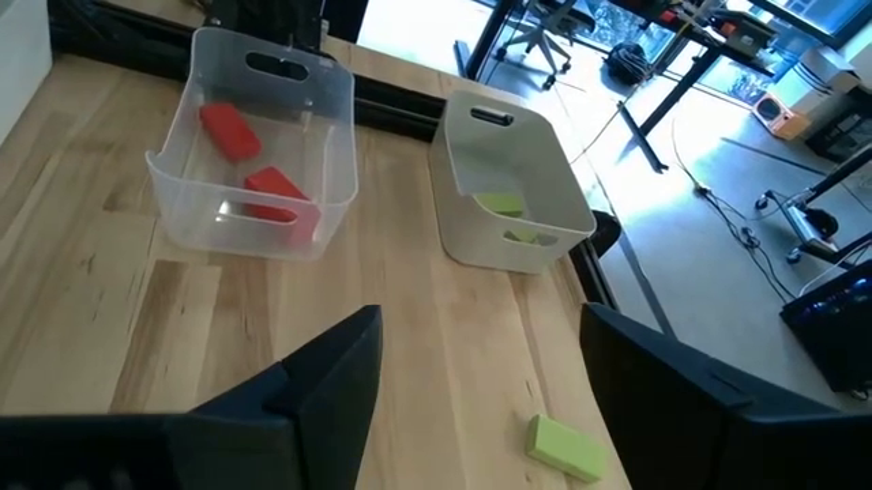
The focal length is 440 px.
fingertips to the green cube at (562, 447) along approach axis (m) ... 0.170
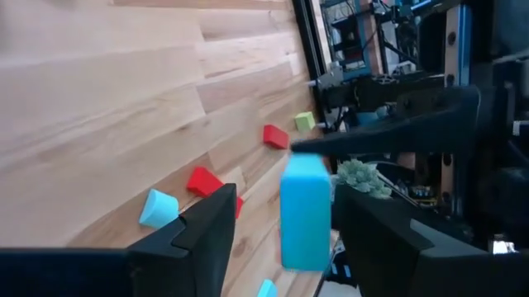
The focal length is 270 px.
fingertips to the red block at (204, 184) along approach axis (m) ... 0.195
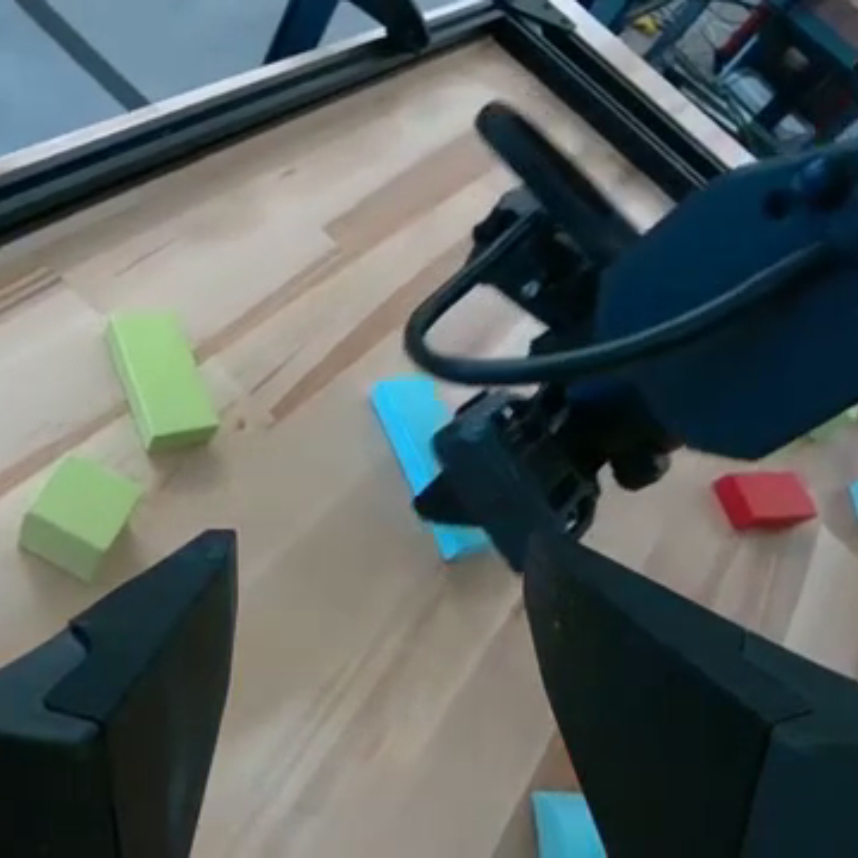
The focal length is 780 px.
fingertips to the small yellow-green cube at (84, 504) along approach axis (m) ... 0.143
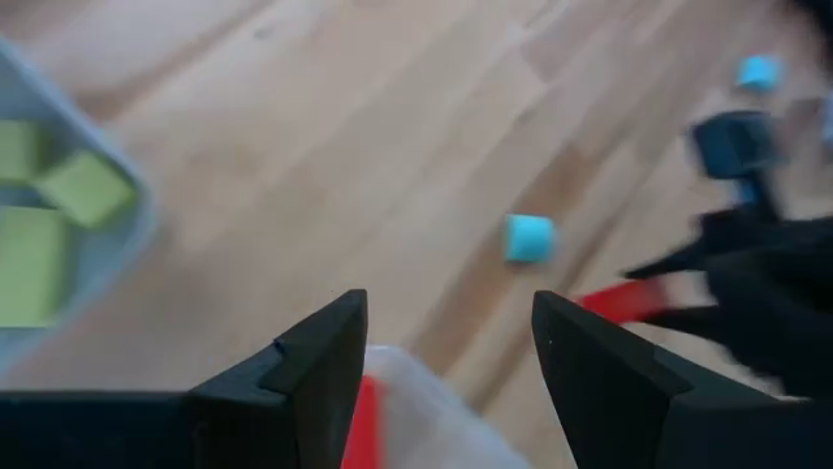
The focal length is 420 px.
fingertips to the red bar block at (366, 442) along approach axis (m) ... 0.101
